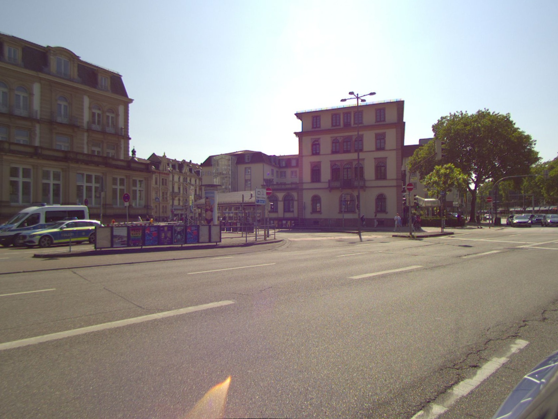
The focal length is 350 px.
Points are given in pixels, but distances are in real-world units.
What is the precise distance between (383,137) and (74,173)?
3647cm

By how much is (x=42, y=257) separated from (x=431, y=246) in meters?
16.4

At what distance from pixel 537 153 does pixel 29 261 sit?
71.4 m

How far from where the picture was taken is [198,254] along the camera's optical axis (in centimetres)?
1389

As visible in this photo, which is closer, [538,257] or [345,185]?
[538,257]

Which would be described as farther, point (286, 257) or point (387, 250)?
point (387, 250)

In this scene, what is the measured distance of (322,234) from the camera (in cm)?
2971

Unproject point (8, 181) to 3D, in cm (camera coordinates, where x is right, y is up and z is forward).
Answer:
(-2539, 251, 3092)

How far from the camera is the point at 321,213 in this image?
4881 centimetres

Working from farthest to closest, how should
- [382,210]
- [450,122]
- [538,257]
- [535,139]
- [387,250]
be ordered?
1. [450,122]
2. [535,139]
3. [382,210]
4. [387,250]
5. [538,257]

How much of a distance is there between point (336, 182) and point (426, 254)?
1419 inches

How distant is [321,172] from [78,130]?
3058 centimetres

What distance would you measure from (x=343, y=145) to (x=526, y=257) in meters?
37.9

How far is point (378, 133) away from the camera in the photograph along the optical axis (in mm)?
46524

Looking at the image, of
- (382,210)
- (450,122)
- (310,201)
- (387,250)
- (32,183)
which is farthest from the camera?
(450,122)

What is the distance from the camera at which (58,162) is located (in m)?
28.6

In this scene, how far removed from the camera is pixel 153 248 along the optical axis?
1538cm

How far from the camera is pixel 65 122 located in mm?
35248

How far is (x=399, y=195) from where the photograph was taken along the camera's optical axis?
45551 mm

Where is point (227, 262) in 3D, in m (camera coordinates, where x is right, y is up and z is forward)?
(-1.69, -1.64, 11.16)

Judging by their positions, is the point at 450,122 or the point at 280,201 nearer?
the point at 280,201

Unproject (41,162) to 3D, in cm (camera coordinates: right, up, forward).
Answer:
(-1956, 368, 2734)

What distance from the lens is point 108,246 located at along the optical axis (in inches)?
569
